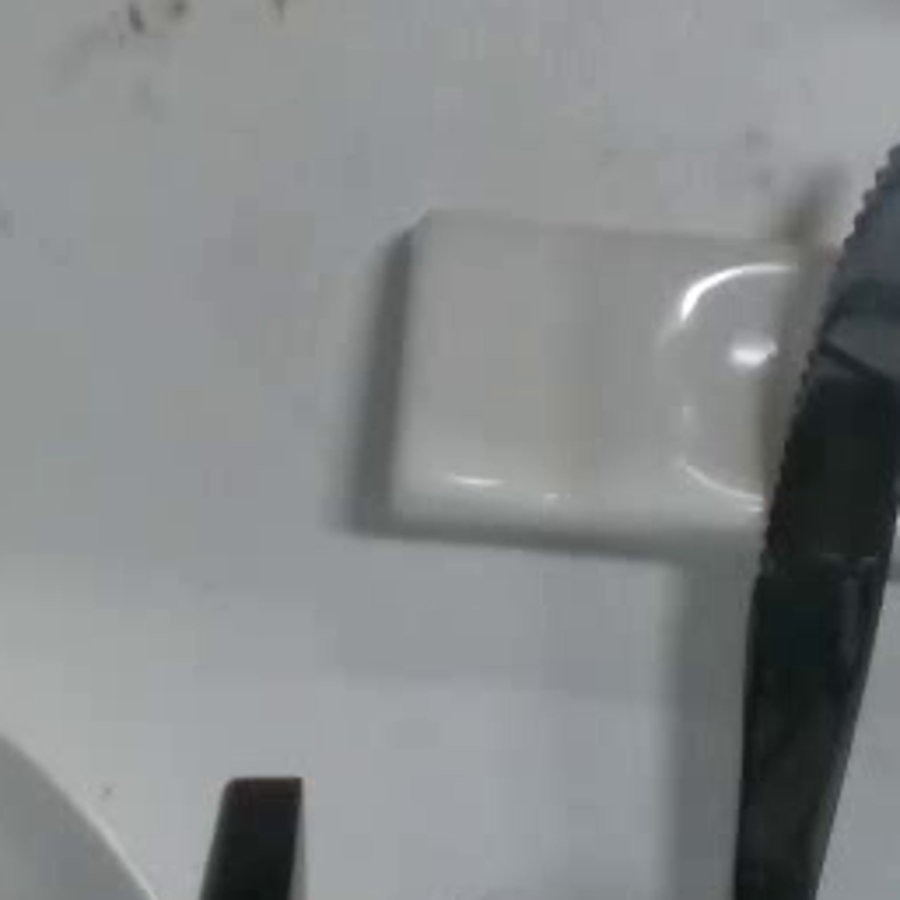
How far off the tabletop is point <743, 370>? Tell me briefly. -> Measured up from the tabletop, point <743, 370> is at 1.8 centimetres.
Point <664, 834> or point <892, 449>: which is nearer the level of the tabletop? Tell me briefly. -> The one that's lower is point <664, 834>.
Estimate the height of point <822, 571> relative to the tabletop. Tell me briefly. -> Point <822, 571> is 1.7 centimetres above the tabletop.
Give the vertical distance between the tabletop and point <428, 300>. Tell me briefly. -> Point <428, 300> is 1.7 centimetres above the tabletop.
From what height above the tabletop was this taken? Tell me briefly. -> The lens's height over the tabletop is 30.0 centimetres.
